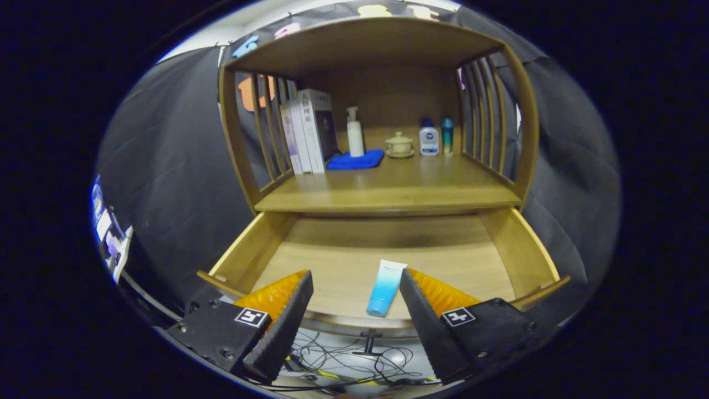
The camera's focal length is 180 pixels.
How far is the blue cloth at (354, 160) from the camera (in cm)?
50.3
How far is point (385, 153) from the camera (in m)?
0.56
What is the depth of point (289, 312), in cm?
7.8
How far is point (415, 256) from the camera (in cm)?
30.8
